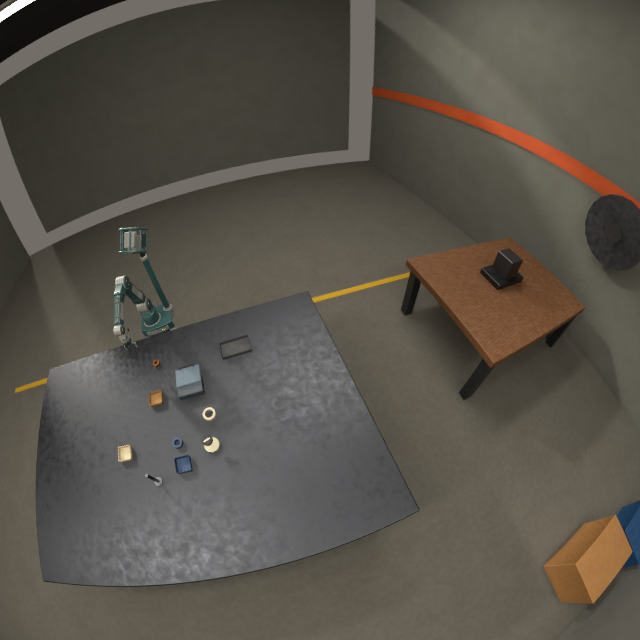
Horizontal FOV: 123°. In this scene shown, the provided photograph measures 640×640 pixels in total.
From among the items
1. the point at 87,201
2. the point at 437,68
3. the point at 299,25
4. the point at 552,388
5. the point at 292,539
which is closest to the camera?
the point at 292,539

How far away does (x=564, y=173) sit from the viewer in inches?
96.37

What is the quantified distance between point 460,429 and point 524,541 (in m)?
1.281

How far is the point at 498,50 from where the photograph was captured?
7.677 feet

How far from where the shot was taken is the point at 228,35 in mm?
4377

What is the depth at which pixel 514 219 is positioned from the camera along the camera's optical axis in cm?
351.2

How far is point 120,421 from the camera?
1.630 metres

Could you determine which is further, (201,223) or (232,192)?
(232,192)

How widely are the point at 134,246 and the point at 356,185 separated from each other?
515.9cm

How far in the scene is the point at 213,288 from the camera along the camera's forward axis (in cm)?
374.4

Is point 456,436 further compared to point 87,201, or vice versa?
point 87,201

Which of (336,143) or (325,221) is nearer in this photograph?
(325,221)

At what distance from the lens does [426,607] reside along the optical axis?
1.401 metres

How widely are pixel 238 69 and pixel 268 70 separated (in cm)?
73.8

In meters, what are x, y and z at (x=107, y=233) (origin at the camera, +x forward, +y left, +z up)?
(5.089, 4.566, 1.858)

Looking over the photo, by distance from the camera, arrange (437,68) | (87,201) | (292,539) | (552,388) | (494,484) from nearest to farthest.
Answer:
(292,539)
(494,484)
(552,388)
(437,68)
(87,201)

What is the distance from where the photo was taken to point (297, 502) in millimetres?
1364

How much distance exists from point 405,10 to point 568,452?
24.029ft

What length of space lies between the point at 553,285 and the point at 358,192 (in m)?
4.107

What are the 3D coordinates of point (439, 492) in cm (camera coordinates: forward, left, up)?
(205.6, -99.4, -143.4)

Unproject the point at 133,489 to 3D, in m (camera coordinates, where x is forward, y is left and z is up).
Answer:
(1.337, 1.116, -1.014)

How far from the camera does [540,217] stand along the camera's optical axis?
3.061 metres

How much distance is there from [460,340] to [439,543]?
214.2cm
